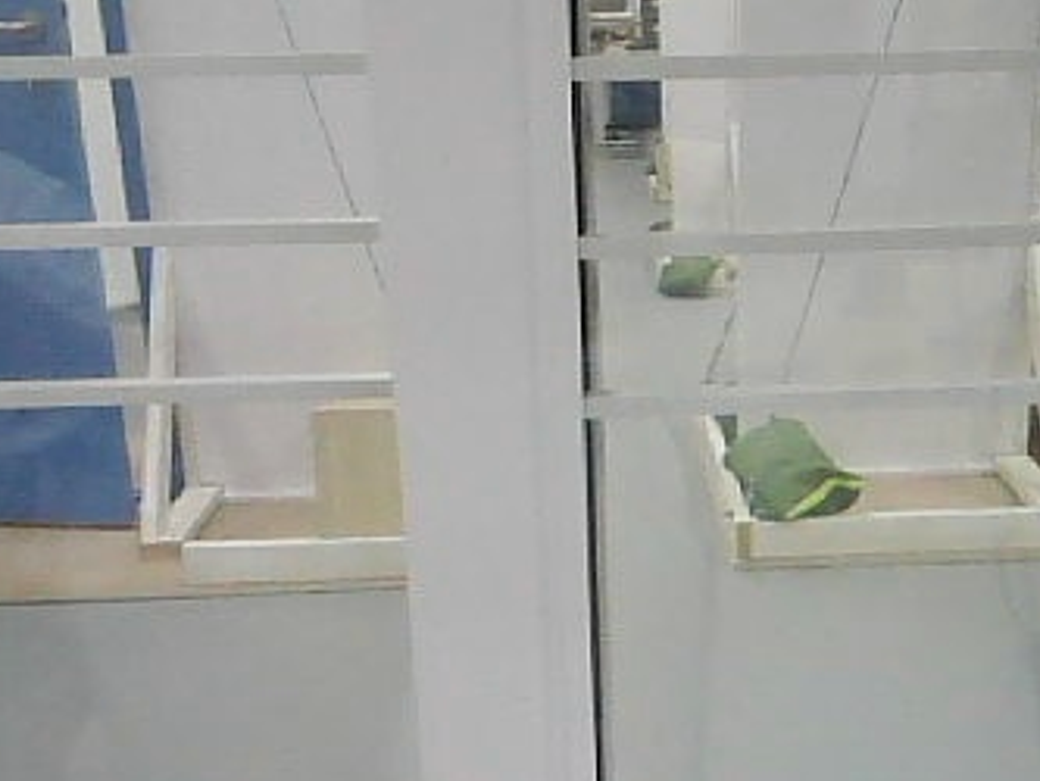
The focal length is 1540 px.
Measured across, the green cushion at column 785, row 473 comes to five centimetres.
The range from the camera to the green cushion at column 785, row 473 is sixty centimetres.
